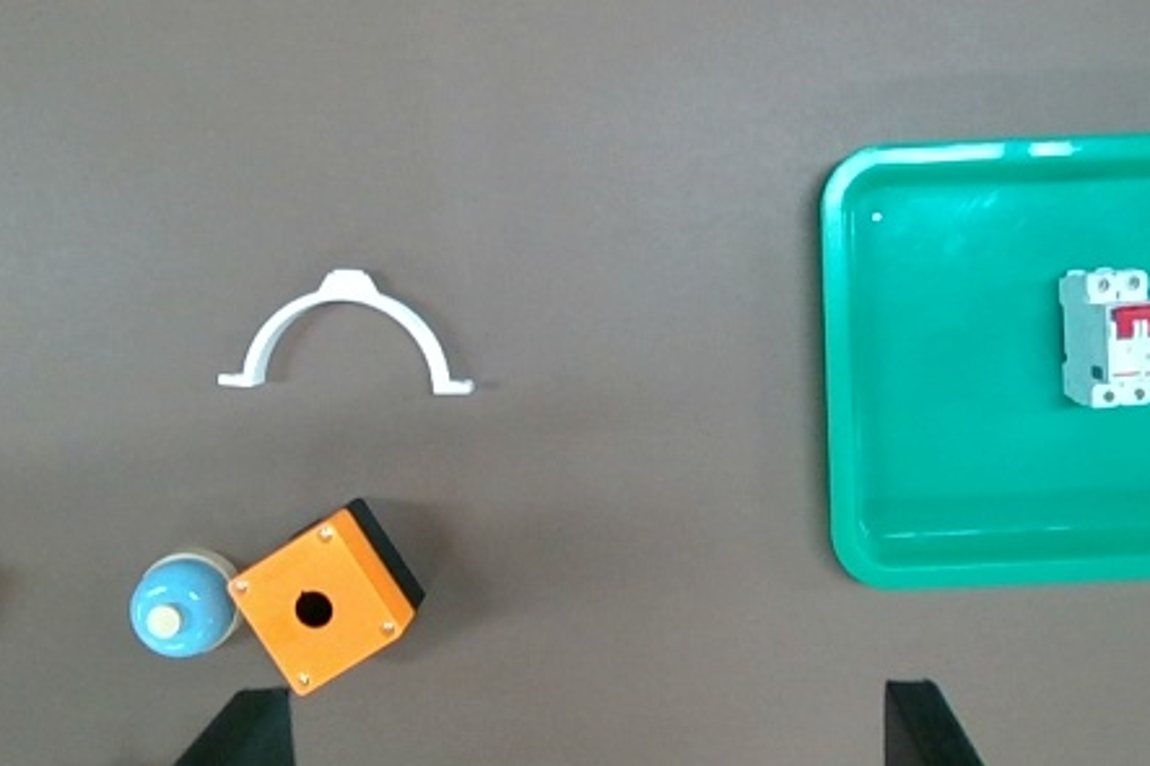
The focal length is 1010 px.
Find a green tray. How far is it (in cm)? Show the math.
Pixel: (935, 463)
Edge pixels: (1100, 135), (1118, 579)
Size in pixels = √((1118 - 1100)² + (579 - 135)²) = 444 px
Physical size ≈ 26.4 cm
Depth = focal length · physical size / size in pixels = 1010 · 26.4 / 444 = 60.1 cm
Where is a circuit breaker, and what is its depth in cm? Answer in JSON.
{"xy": [1114, 338], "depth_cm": 55.0}
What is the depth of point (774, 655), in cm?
63.0
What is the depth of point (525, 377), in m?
0.617
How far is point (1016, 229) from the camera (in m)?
0.609
